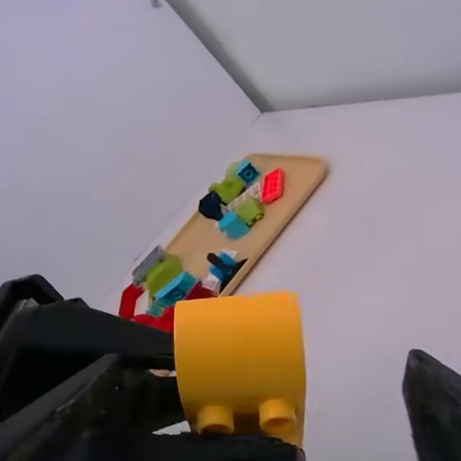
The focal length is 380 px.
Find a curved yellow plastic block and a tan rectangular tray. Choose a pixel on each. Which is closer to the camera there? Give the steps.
Curved yellow plastic block: pixel (239, 347), depth ≈ 9.2 cm
Tan rectangular tray: pixel (299, 175), depth ≈ 56.6 cm
Comparison: 9.2 < 56.6
Closer to the camera: curved yellow plastic block
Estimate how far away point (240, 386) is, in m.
0.092
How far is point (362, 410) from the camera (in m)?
0.278
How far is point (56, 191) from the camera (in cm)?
69.7
